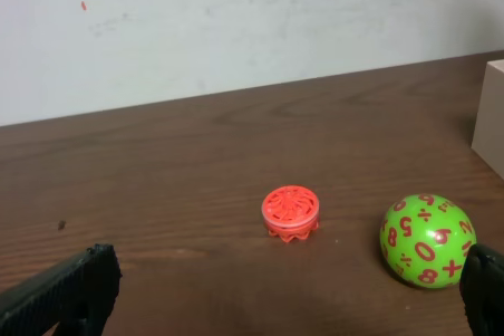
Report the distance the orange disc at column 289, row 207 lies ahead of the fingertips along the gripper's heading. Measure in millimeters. The forward offset of the orange disc at column 289, row 207 from the gripper's fingertips along the approach axis is 191 millimeters.
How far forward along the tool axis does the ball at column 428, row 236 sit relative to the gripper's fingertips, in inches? The approach depth from the fingertips to the ball at column 428, row 236 is about 4.4 inches.
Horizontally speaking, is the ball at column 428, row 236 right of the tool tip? yes
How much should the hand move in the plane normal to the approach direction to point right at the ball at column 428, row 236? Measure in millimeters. Aligning the claw with the ball at column 428, row 236 in gripper coordinates takes 95 millimeters right and 90 millimeters down.
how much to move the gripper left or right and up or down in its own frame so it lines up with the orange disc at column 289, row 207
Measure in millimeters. The in-plane displacement from the gripper axis to the orange disc at column 289, row 207 amounts to 5 millimeters right and 126 millimeters down.
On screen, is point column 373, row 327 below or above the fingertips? Point column 373, row 327 appears below the fingertips in the 2D image.
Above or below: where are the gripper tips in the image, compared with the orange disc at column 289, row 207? In the image, the gripper tips are below the orange disc at column 289, row 207.
